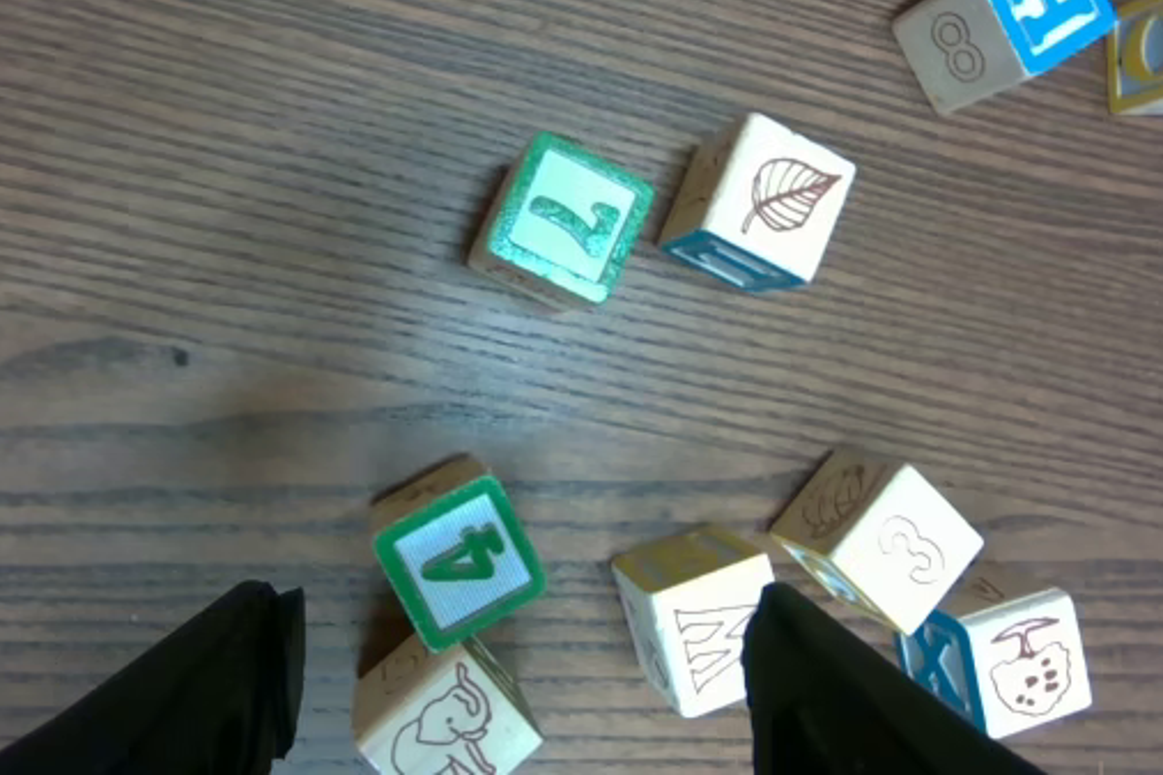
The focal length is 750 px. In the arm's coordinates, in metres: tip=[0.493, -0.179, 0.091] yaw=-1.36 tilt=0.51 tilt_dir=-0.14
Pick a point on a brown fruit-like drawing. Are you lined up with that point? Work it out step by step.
Brown fruit-like drawing: at (1030, 679)
Where the gripper would land: (438, 527)
Offset right in the picture ≈ 0.147 m
Offset up in the picture ≈ -0.042 m
Picture right, in the arm's axes = (cos(yaw), sin(yaw)) = (cos(-1.36), sin(-1.36)) = (0.209, -0.978)
Picture up, in the arm's axes = (-sin(yaw), cos(yaw)) = (0.978, 0.209)
Move = offset right × picture right + offset up × picture up = 0.147 × (0.209, -0.978) + (-0.042) × (0.978, 0.209) = (-0.010, -0.153) m
Goal = tip + move = (0.493, -0.179) + (-0.010, -0.153) = (0.483, -0.332) m
Length of the move = √((-0.010)² + (-0.153)²) = 0.153 m
Lined up (within 0.02 m)? 0.153 ≥ 0.02, so no
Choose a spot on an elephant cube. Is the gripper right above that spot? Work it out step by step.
Elephant cube: at (994, 651)
Where the gripper would land: (438, 527)
Offset right in the picture ≈ 0.136 m
Offset up in the picture ≈ -0.034 m
Picture right, in the arm's axes = (cos(yaw), sin(yaw)) = (cos(-1.36), sin(-1.36)) = (0.209, -0.978)
Picture up, in the arm's axes = (-sin(yaw), cos(yaw)) = (0.978, 0.209)
Move = offset right × picture right + offset up × picture up = 0.136 × (0.209, -0.978) + (-0.034) × (0.978, 0.209) = (-0.005, -0.140) m
Goal = tip + move = (0.493, -0.179) + (-0.005, -0.140) = (0.488, -0.319) m
Length of the move = √((-0.005)² + (-0.140)²) = 0.140 m
Lined up (within 0.02 m)? 0.140 ≥ 0.02, so no
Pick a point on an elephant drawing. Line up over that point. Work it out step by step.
Elephant drawing: at (437, 741)
Where the gripper would land: (438, 527)
Offset right in the picture ≈ 0.000 m
Offset up in the picture ≈ -0.046 m
Picture right, in the arm's axes = (cos(yaw), sin(yaw)) = (cos(-1.36), sin(-1.36)) = (0.209, -0.978)
Picture up, in the arm's axes = (-sin(yaw), cos(yaw)) = (0.978, 0.209)
Move = offset right × picture right + offset up × picture up = 0.000 × (0.209, -0.978) + (-0.046) × (0.978, 0.209) = (-0.045, -0.010) m
Goal = tip + move = (0.493, -0.179) + (-0.045, -0.010) = (0.448, -0.189) m
Length of the move = √((-0.045)² + (-0.010)²) = 0.046 m
Lined up before the move (within 0.02 m)? 0.046 ≥ 0.02, so no
